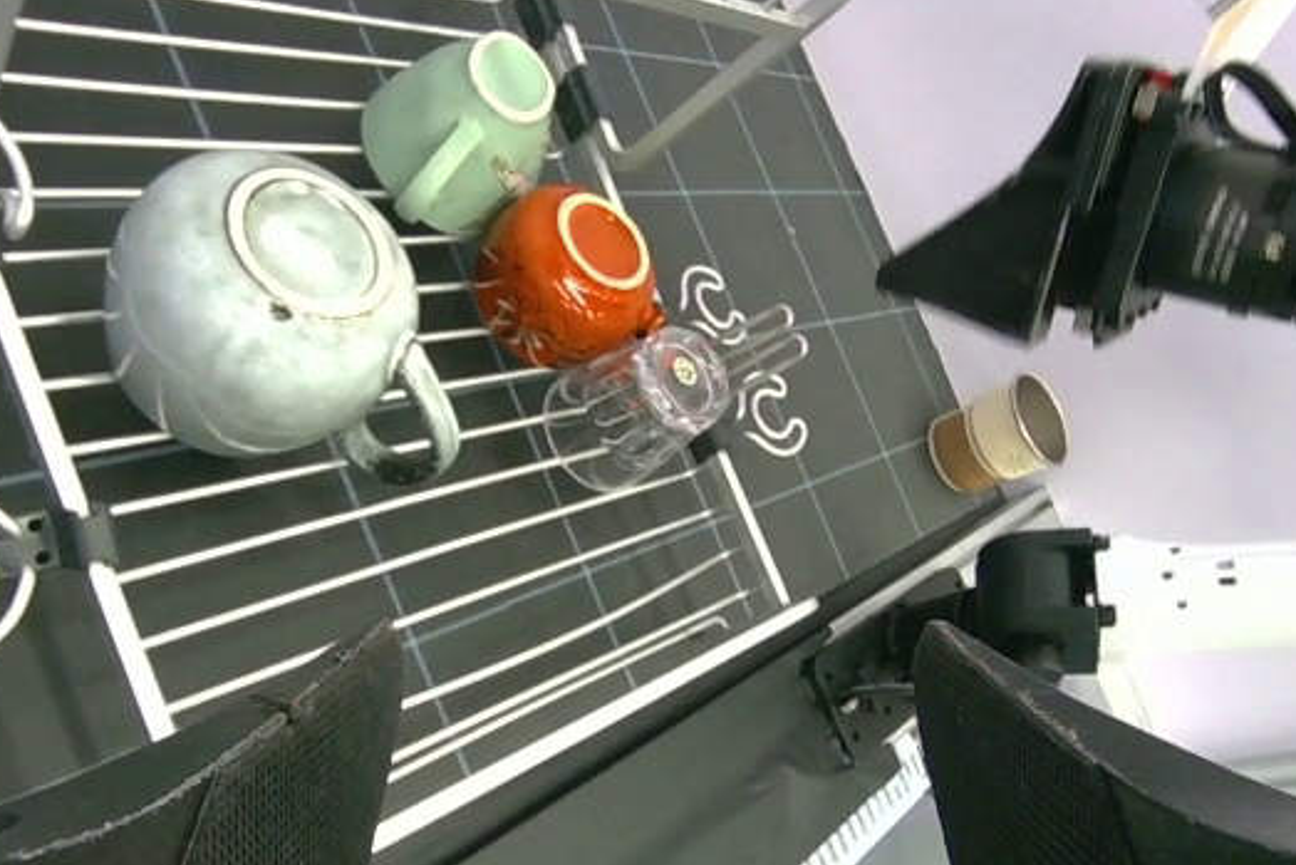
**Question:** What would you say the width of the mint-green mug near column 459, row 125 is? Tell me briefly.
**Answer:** Around 9.4 centimetres, I'd say.

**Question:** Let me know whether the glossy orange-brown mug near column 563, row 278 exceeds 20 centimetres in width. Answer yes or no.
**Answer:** no

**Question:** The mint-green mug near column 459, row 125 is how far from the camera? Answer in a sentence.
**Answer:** I'd estimate 41.5 centimetres.

